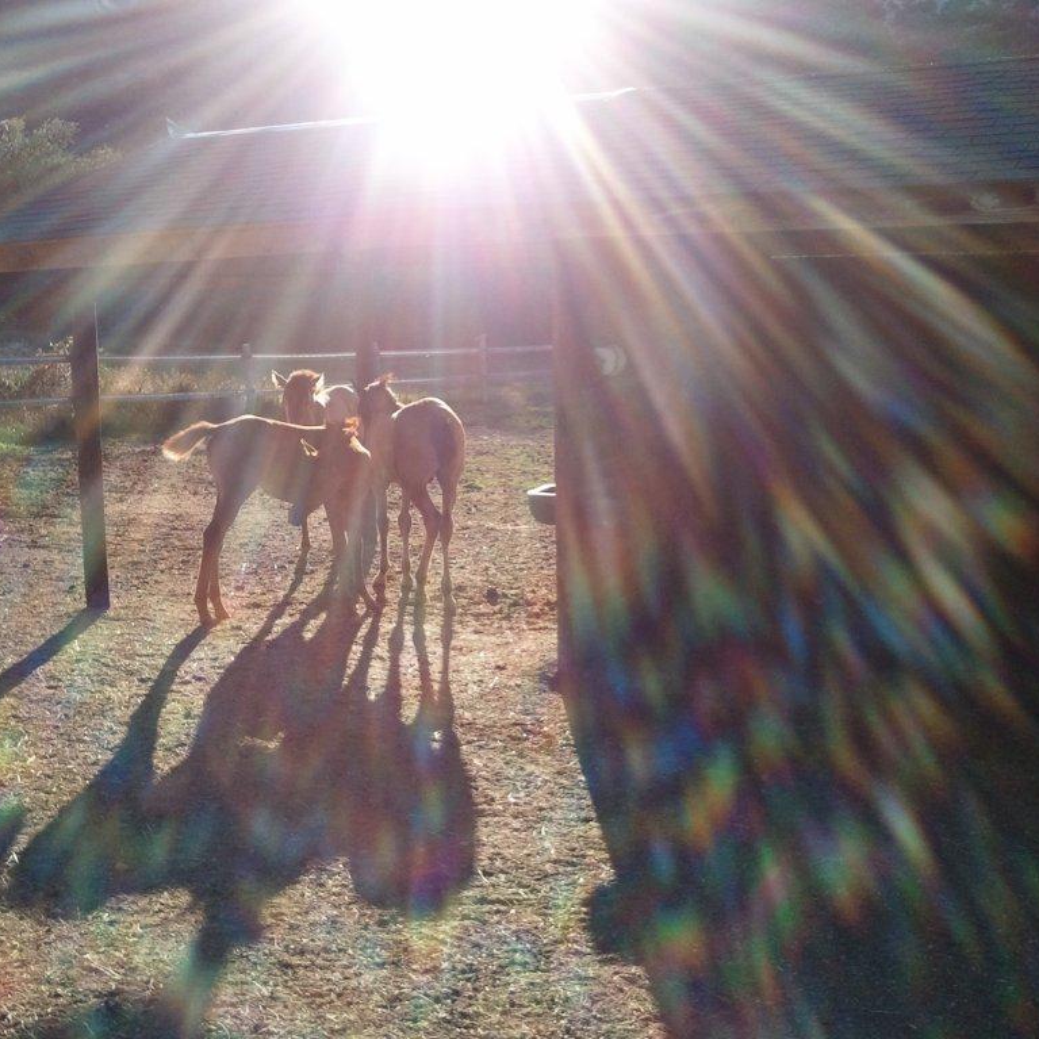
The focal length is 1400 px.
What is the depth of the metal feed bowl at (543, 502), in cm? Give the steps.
Endpoints: (549, 483), (549, 526)
True size ~ 26.4 cm
Size in pixels = 526 - 483 = 43 px
Distance = focal length * true size / size in pixels = 1400 * 26.4 / 43 = 859.5 cm
